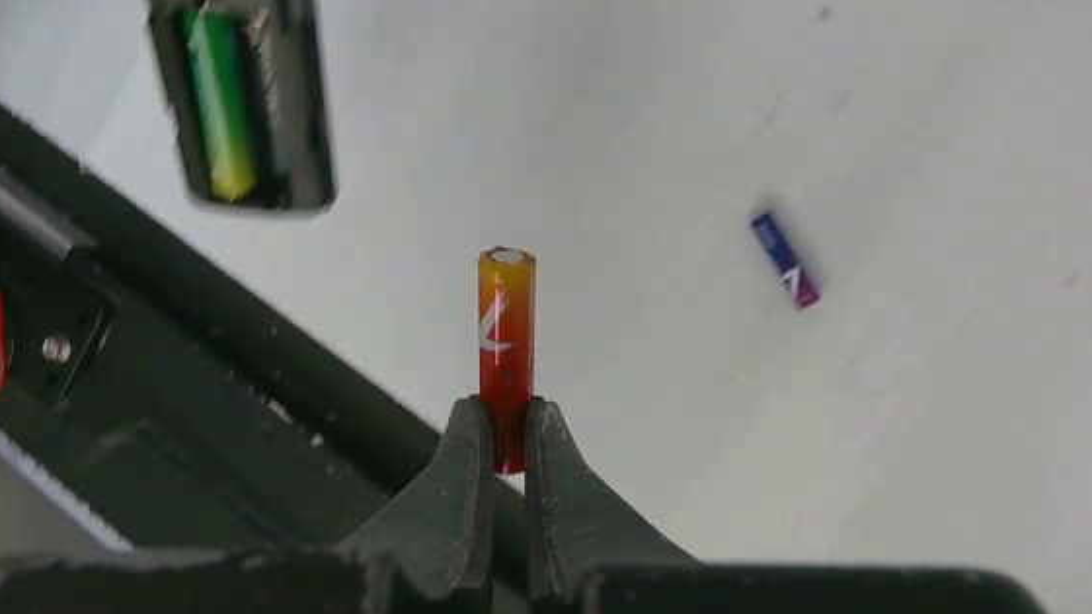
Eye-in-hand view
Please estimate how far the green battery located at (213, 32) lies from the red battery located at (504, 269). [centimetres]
9.1 centimeters
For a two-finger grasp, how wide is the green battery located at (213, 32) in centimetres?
1.2 centimeters
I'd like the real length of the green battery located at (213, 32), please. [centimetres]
4.3 centimeters
